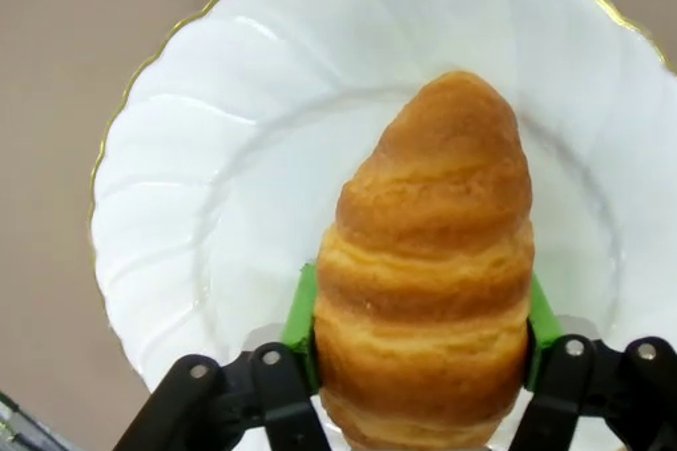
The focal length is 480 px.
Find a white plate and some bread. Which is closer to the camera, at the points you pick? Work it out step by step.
White plate: at (241, 129), depth: about 13.6 cm
Bread: at (424, 262), depth: about 10.2 cm
Depths: 10.2 < 13.6
Answer: bread
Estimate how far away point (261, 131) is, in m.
0.137
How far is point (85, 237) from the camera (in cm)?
16.1
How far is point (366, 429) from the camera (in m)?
0.107
